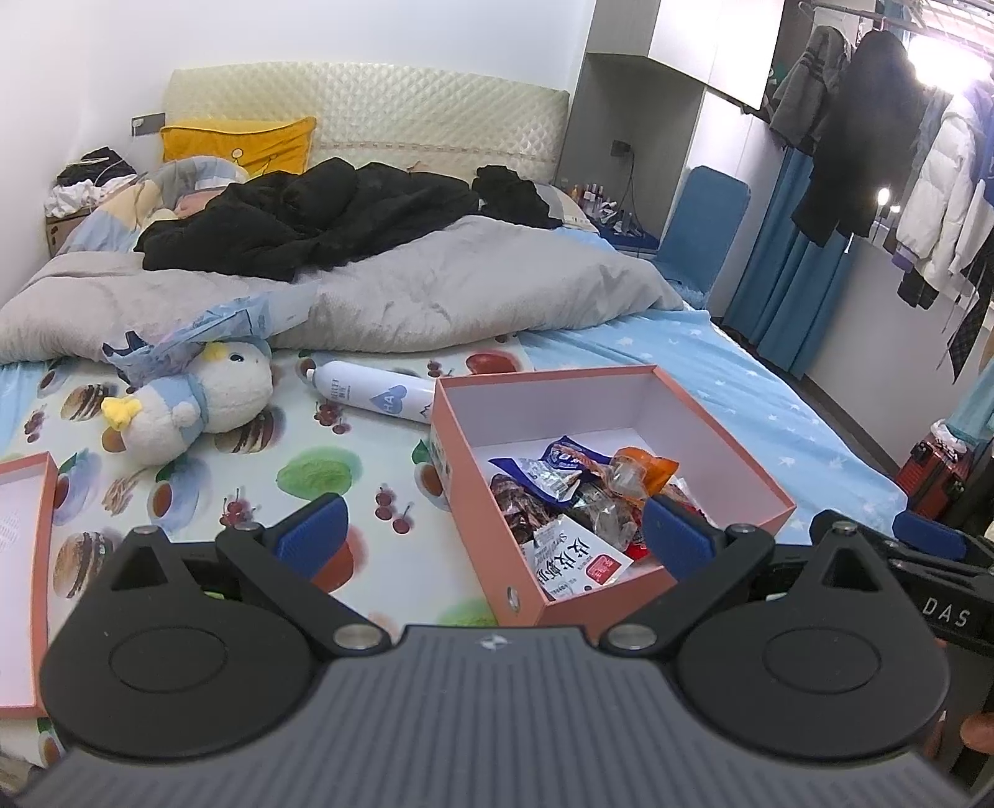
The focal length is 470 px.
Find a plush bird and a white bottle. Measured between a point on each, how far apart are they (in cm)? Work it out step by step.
Plush bird: pixel (192, 404), depth ≈ 46.5 cm
White bottle: pixel (372, 391), depth ≈ 61.5 cm
Difference across the image ≈ 19.3 cm
Depth difference = 61.5 - 46.5 = 15.0 cm
Total distance = √(difference across the image² + depth difference²) = √(19.3² + 15.0²) = 24.4 cm
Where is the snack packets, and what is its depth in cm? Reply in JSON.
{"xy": [577, 490], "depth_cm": 52.8}
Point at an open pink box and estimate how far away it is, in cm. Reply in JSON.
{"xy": [734, 448], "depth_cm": 53.0}
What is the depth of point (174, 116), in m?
1.328
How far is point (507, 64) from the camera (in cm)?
174.8
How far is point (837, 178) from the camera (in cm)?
109.0
